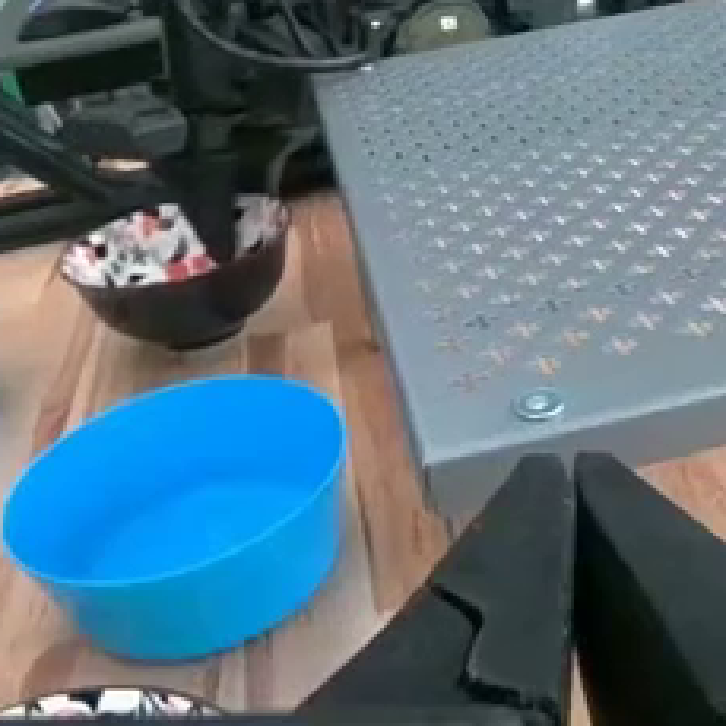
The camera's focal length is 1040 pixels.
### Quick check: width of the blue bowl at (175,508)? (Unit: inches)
4.6 inches.

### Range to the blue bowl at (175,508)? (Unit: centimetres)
41.0 centimetres.

